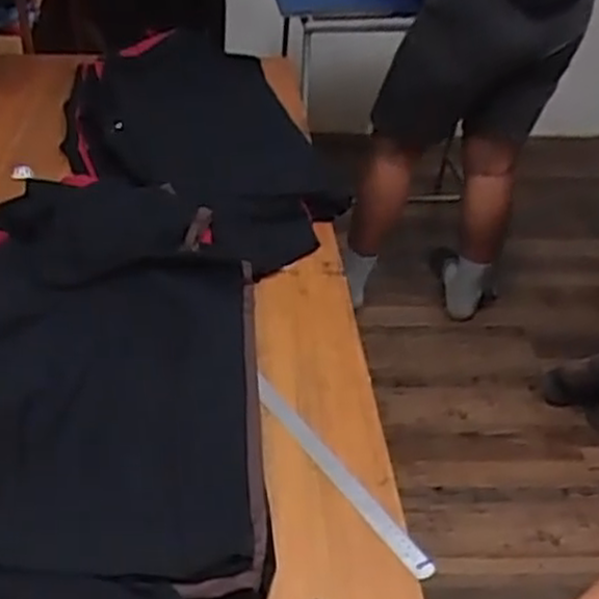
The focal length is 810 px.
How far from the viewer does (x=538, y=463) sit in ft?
6.593

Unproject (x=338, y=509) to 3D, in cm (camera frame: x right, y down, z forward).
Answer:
(4.2, 22.8, 87.8)

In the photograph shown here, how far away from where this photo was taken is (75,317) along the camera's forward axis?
0.982 meters

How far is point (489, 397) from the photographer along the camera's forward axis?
2158mm

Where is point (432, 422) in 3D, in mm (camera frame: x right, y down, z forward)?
(333, 312, 2065)

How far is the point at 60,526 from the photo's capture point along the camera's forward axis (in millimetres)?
764

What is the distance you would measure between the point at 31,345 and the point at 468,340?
1.590m

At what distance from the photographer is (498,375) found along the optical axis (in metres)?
2.217

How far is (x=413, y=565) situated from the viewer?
0.834 meters

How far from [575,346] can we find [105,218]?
5.358ft

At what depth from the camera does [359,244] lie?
2.323m

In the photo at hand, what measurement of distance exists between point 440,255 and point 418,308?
0.349 meters

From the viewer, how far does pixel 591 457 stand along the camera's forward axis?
2039 mm

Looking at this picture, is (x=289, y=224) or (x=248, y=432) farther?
(x=289, y=224)

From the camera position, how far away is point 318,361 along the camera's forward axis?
1.041 m

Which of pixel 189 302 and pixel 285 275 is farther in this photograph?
pixel 285 275

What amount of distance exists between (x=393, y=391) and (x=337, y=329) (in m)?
1.056

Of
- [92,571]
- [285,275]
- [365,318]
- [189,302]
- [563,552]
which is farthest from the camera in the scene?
[365,318]

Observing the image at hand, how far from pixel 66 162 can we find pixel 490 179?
1186mm

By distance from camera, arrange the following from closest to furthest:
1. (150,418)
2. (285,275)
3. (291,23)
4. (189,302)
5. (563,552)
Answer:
1. (150,418)
2. (189,302)
3. (285,275)
4. (563,552)
5. (291,23)

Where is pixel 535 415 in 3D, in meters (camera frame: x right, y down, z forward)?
(0.605, 0.300, 2.132)

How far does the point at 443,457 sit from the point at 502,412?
244mm

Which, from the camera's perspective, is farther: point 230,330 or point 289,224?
point 289,224
